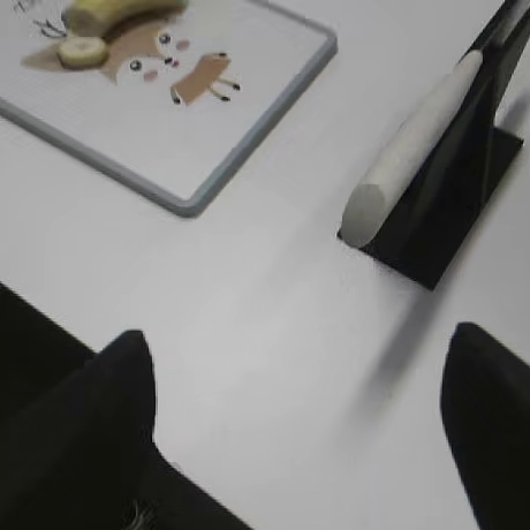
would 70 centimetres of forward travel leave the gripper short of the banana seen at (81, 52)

no

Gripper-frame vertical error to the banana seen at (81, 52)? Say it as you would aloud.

up by three centimetres

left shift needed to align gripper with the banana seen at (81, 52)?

yes

